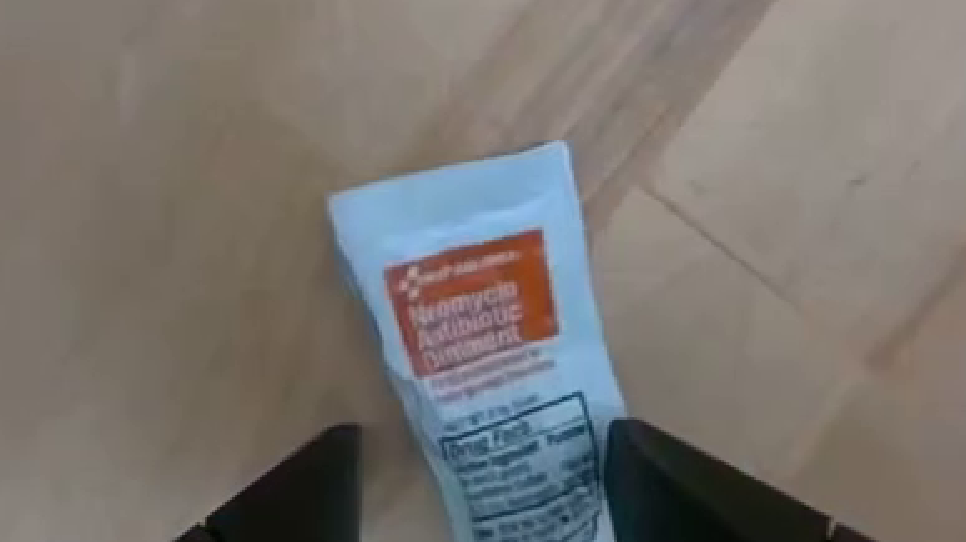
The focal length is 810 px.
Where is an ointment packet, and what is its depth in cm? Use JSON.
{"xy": [487, 370], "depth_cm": 10.8}
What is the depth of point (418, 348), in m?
0.106
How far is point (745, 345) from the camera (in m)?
0.112
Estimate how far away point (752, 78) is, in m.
0.103
